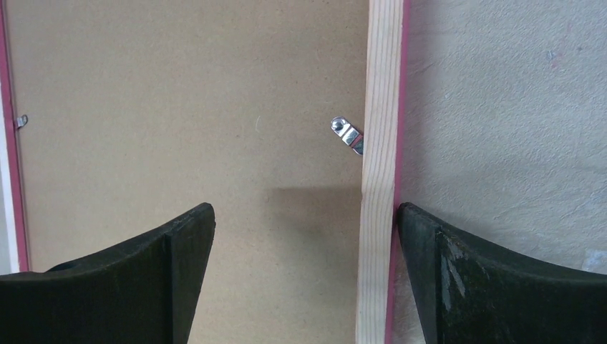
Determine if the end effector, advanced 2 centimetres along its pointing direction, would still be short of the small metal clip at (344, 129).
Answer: Yep
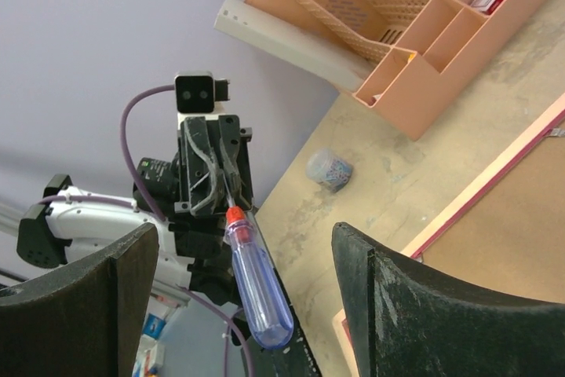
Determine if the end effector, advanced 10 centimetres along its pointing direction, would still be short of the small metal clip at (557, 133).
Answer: Yep
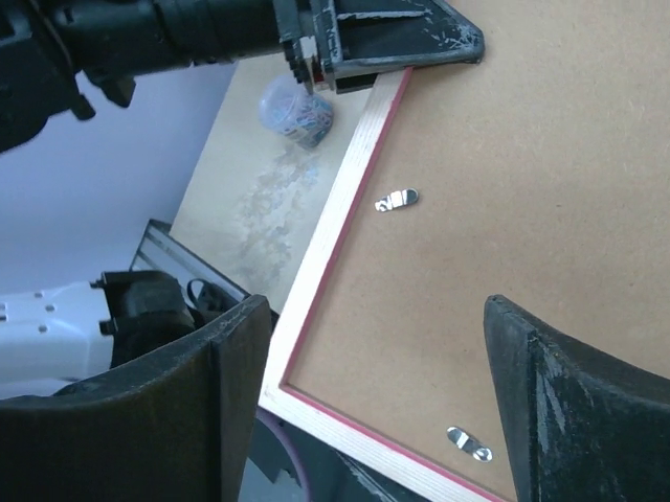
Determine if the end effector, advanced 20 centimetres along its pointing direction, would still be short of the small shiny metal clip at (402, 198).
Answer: Nope
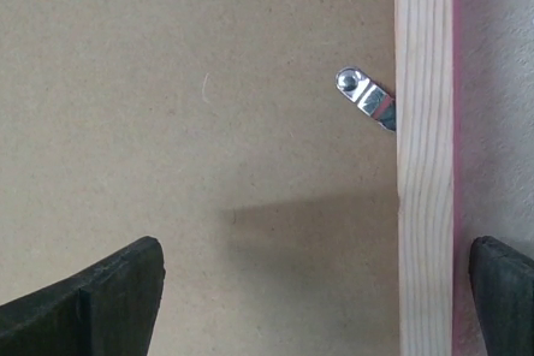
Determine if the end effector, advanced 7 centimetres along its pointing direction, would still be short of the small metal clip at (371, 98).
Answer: Nope
